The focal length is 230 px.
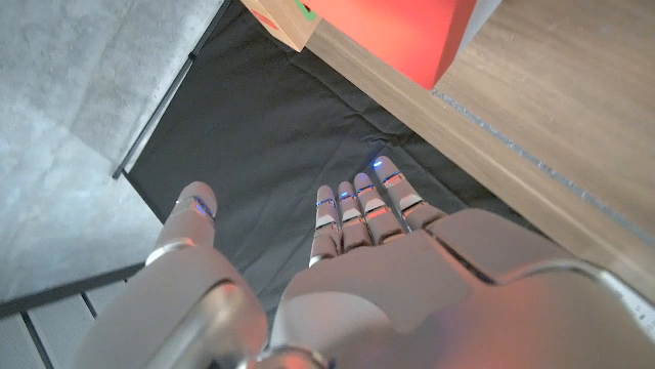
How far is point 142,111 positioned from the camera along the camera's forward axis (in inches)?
36.40

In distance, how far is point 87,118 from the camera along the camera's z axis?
80.7 centimetres

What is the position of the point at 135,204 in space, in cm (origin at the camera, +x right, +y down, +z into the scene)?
(-98.8, 6.8, 120.4)

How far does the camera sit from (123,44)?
75.5cm

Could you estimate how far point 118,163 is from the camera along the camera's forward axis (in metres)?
0.992

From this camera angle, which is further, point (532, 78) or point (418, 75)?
point (532, 78)

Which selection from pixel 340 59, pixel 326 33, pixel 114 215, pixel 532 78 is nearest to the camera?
pixel 532 78

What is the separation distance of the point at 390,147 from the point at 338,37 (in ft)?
0.973

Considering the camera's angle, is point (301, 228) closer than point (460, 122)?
No

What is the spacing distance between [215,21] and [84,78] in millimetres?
459

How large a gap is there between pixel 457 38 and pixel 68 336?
177.5cm

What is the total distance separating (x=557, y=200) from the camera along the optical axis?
350 mm

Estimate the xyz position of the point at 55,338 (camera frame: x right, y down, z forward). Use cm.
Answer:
(-124.8, 63.7, 106.8)

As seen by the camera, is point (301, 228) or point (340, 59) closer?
point (340, 59)

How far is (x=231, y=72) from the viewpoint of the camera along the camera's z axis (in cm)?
81.3

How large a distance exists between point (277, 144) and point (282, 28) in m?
0.463

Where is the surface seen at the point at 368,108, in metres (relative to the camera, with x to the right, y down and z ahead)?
(0.133, -0.216, 0.651)

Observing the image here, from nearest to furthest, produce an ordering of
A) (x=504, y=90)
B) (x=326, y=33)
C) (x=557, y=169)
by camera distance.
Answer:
(x=504, y=90), (x=557, y=169), (x=326, y=33)

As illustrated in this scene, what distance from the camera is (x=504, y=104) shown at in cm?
25.8

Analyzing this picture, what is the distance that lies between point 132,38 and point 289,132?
0.608m

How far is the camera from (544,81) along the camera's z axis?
0.641ft

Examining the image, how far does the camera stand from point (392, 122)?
24.90 inches

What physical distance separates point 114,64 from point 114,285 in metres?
1.209
